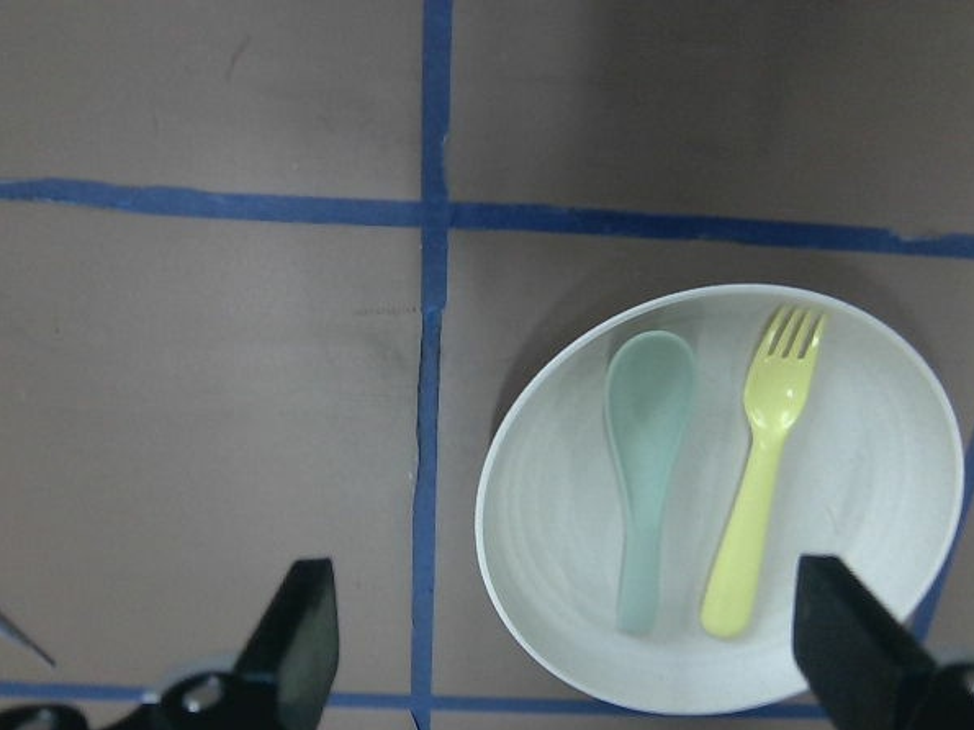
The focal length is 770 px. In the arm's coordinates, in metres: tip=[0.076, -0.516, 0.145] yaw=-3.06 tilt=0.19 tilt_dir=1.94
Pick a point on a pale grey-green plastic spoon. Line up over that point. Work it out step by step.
Pale grey-green plastic spoon: pixel (650, 383)
Where the gripper would land: (524, 340)
Offset right in the image ~ 0.051 m
Offset up in the image ~ -0.021 m
Image right, in the arm's axes = (cos(yaw), sin(yaw)) = (cos(-3.06), sin(-3.06)) = (-0.997, -0.082)
Image up, in the arm's axes = (-sin(yaw), cos(yaw)) = (0.082, -0.997)
Move = offset right * image right + offset up * image up = 0.051 * (-0.997, -0.082) + (-0.021) * (0.082, -0.997) = (-0.053, 0.017) m
Goal = tip + move = (0.076, -0.516) + (-0.053, 0.017) = (0.023, -0.499) m
Distance to move = sqrt((-0.053)**2 + 0.017**2) = 0.056 m
Lined up already (within 0.02 m)? 0.056 >= 0.02, so no
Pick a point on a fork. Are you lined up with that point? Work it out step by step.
Fork: pixel (784, 359)
Where the gripper would land: (524, 340)
Offset right in the image ~ 0.101 m
Offset up in the image ~ -0.007 m
Image right, in the arm's axes = (cos(yaw), sin(yaw)) = (cos(-3.06), sin(-3.06)) = (-0.997, -0.082)
Image up, in the arm's axes = (-sin(yaw), cos(yaw)) = (0.082, -0.997)
Move = offset right * image right + offset up * image up = 0.101 * (-0.997, -0.082) + (-0.007) * (0.082, -0.997) = (-0.101, -0.001) m
Goal = tip + move = (0.076, -0.516) + (-0.101, -0.001) = (-0.025, -0.517) m
Distance to move = sqrt((-0.101)**2 + (-0.001)**2) = 0.101 m
Lined up (within 0.02 m)? 0.101 >= 0.02, so no
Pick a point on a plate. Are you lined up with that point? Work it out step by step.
Plate: pixel (868, 490)
Where the gripper would land: (524, 340)
Offset right in the image ~ 0.149 m
Offset up in the image ~ -0.072 m
Image right, in the arm's axes = (cos(yaw), sin(yaw)) = (cos(-3.06), sin(-3.06)) = (-0.997, -0.082)
Image up, in the arm's axes = (-sin(yaw), cos(yaw)) = (0.082, -0.997)
Move = offset right * image right + offset up * image up = 0.149 * (-0.997, -0.082) + (-0.072) * (0.082, -0.997) = (-0.154, 0.060) m
Goal = tip + move = (0.076, -0.516) + (-0.154, 0.060) = (-0.078, -0.456) m
Distance to move = sqrt((-0.154)**2 + 0.060**2) = 0.165 m
Lined up (within 0.02 m)? 0.165 >= 0.02, so no
